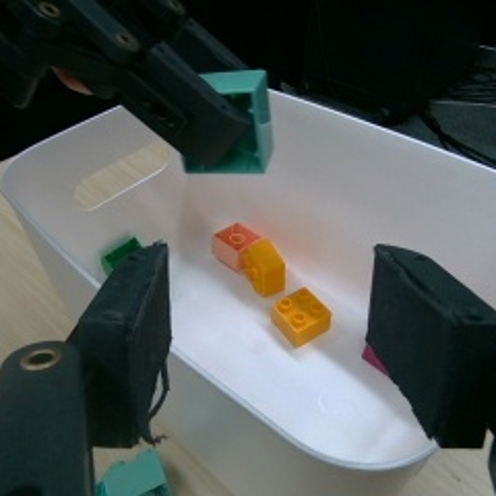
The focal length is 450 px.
* **the orange brick at [298, 315] aperture needed (centimetres):** 3.6
